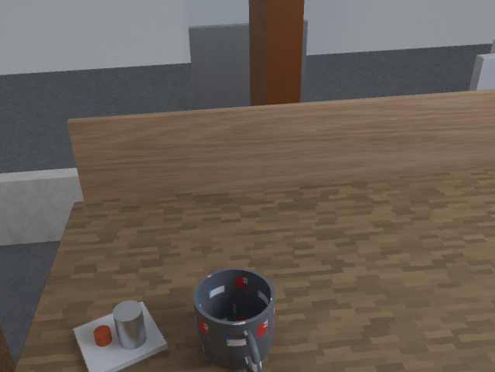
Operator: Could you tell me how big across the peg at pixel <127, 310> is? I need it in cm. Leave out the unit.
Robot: 3.6
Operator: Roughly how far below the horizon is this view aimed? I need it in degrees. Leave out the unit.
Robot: 30
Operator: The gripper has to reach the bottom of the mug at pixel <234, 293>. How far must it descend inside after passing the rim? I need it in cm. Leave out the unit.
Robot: 7.8
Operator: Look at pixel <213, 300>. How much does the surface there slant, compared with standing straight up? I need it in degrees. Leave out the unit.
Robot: 3
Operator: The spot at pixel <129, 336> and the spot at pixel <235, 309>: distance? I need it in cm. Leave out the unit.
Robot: 14.4
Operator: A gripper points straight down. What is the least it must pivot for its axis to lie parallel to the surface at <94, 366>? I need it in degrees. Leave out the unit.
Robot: 90
